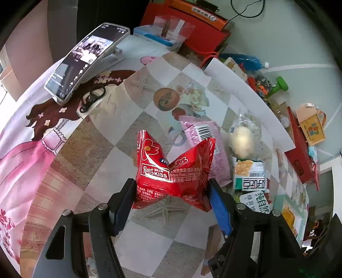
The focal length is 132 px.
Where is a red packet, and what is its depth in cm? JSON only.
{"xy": [171, 171], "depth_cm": 9.0}
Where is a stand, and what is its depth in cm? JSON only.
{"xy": [115, 56], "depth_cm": 19.7}
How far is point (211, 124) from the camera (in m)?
0.17
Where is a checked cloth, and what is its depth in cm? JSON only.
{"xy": [102, 145], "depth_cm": 14.1}
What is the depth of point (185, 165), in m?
0.10
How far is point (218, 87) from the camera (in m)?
0.27
